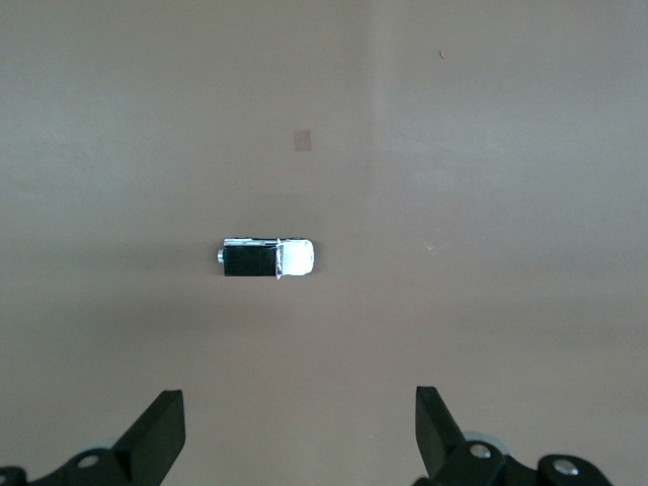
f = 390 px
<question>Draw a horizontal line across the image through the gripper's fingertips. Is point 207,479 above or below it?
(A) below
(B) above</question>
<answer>A</answer>
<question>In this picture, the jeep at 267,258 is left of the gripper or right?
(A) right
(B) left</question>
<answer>B</answer>
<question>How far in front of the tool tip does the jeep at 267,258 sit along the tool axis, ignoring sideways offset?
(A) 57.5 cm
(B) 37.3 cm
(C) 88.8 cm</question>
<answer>B</answer>
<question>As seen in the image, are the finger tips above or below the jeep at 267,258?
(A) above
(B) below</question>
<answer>B</answer>
